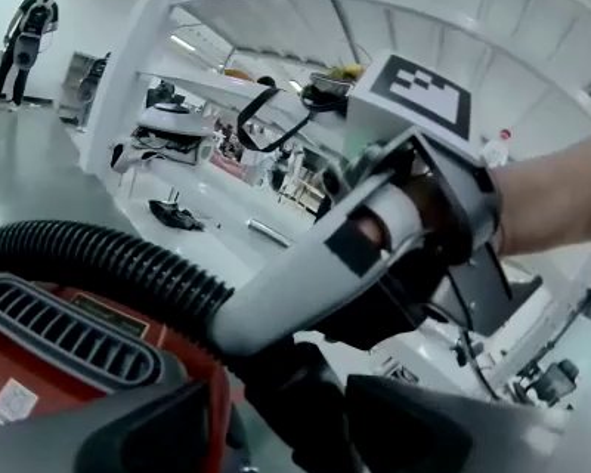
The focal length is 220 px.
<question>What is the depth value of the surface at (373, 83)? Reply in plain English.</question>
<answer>About 0.116 meters from the camera.</answer>
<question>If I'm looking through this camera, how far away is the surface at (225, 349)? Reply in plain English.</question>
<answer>Its depth is about 0.094 meters.</answer>
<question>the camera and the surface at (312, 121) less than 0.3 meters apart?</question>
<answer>No.</answer>
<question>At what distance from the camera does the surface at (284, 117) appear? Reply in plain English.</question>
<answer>The depth is 0.652 meters.</answer>
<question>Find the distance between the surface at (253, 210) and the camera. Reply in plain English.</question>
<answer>About 0.826 meters.</answer>
